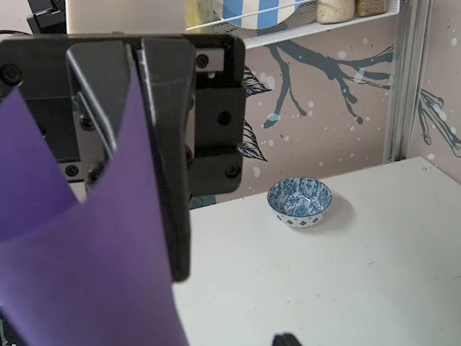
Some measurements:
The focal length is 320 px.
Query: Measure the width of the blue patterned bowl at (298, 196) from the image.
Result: 11.1 cm
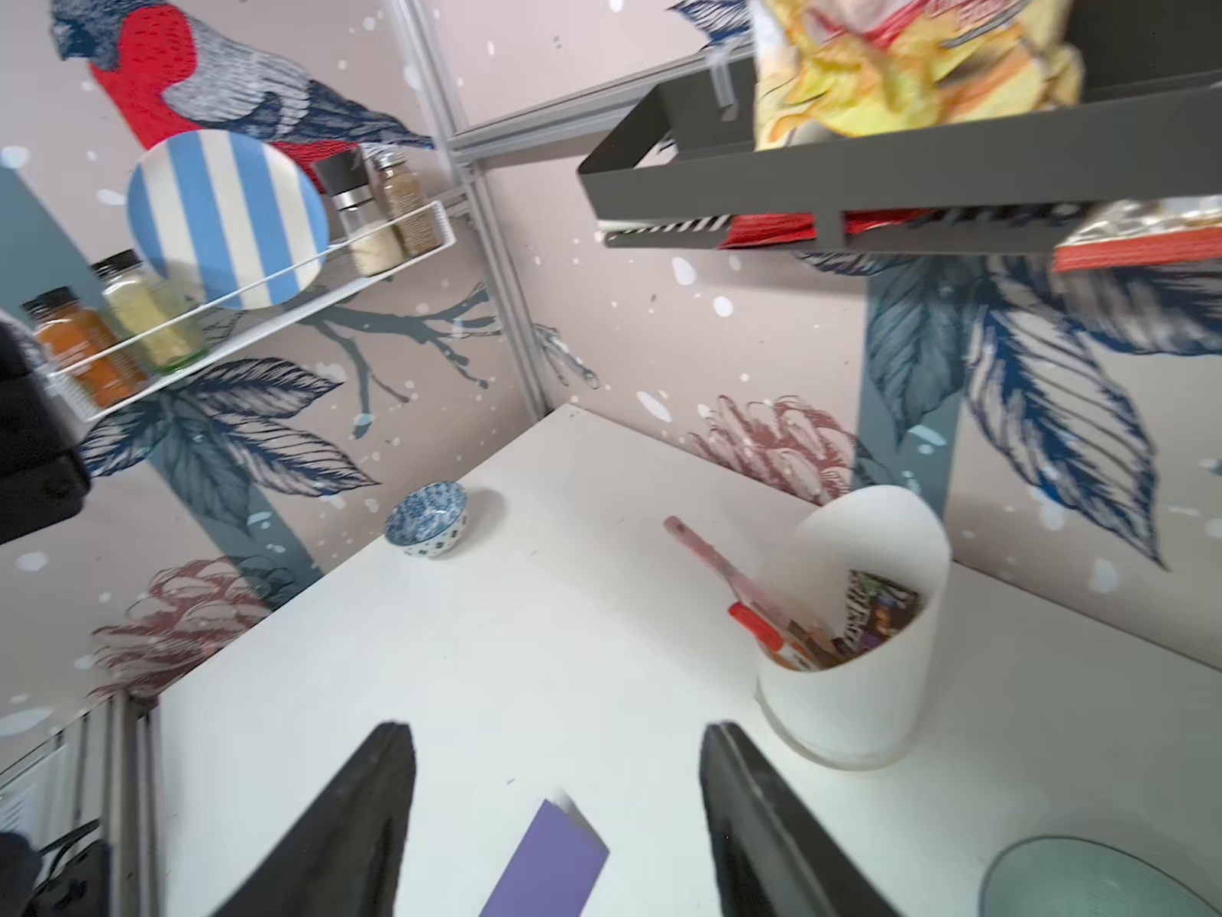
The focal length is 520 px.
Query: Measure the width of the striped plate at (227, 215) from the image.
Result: 19.8 cm
